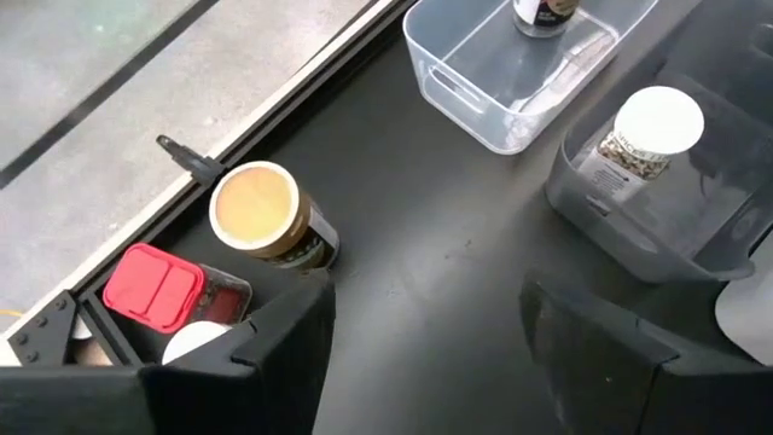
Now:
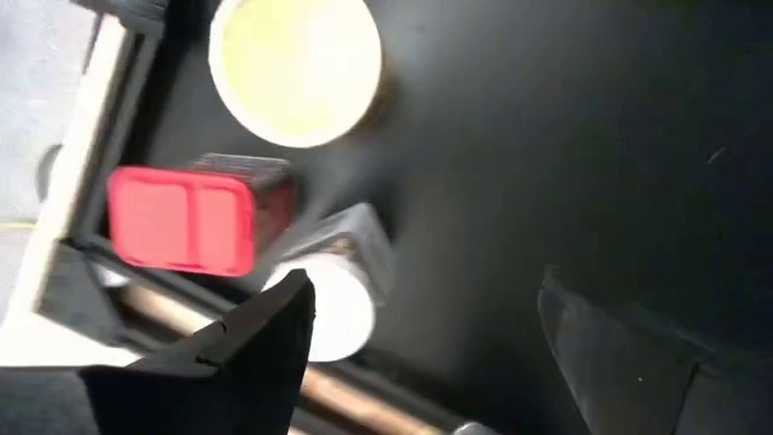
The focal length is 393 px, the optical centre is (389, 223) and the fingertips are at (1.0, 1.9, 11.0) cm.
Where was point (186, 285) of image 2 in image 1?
[120, 341]
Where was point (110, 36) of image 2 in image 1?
[182, 181]
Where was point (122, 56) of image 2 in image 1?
[181, 191]
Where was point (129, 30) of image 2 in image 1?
[193, 179]
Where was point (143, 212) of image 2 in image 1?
[135, 270]
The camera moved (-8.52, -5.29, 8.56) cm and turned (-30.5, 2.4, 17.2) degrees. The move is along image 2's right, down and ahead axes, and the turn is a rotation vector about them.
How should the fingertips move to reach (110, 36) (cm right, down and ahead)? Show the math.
Match in image 1: (182, 181)
Lens distortion: small
With the camera's turn undone = (182, 181) rotated by (30.5, -2.4, -17.2) degrees = (81, 20)
Parallax in x = 81 - 110 = -29 px
Pixels from centre = 81 - 389 = -308 px
Depth = (focal length * move right - pixels from centre * move ahead) / parallax = (393 * (-8.52) - (-308) * 8.56) / (-29) = (-3348.36 - (-2636.48)) / (-29) = -711.88 / (-29) = 24.5 cm
Right of the camera ~ -17.6 cm
Down from the camera ~ -11.8 cm
From the fingertips = (right, down, depth) - fingertips = (-17.6, -11.8, 24.5) - (1.0, 1.9, 11.0) = (-18.6, -13.7, 13.5) cm
Between the fingers? no
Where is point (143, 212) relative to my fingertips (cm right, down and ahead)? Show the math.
Match in image 1: (135, 270)
Lens distortion: small
With the camera's turn undone = (135, 270) rotated by (30.5, -2.4, -17.2) degrees = (98, 137)
Parallax in y = 137 - 212 = -75 px
Pixels from centre = 137 - 223 = -86 px
Depth = (focal length * move down - pixels from centre * move ahead) / parallax = (393 * (-5.29) - (-86) * 8.56) / (-75) = (-2078.97 - (-736.16)) / (-75) = -1342.81 / (-75) = 17.9 cm
Right of the camera = (x - centre x) * depth / focal length = (143 - 389) * 17.9 / 393 = -11.2 cm
Down from the camera = (y - centre y) * depth / focal length = (212 - 223) * 17.9 / 393 = -0.5 cm
From the fingertips = (right, down, depth) - fingertips = (-11.2, -0.5, 17.9) - (1.0, 1.9, 11.0) = (-12.2, -2.4, 6.9) cm
Between the fingers? no
